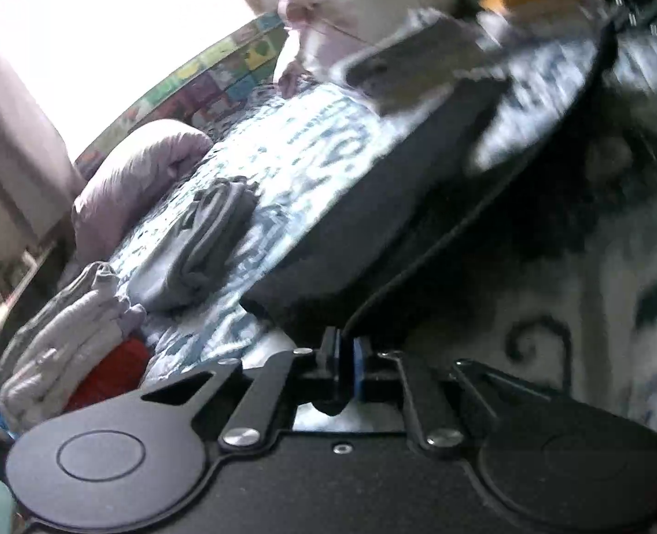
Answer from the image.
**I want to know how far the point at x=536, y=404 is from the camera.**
About 6.3cm

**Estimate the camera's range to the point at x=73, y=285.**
About 35.1cm

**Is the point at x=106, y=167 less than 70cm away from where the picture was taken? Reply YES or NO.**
NO

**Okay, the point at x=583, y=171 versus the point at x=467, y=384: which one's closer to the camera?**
The point at x=467, y=384

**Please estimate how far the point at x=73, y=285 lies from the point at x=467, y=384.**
About 45.5cm

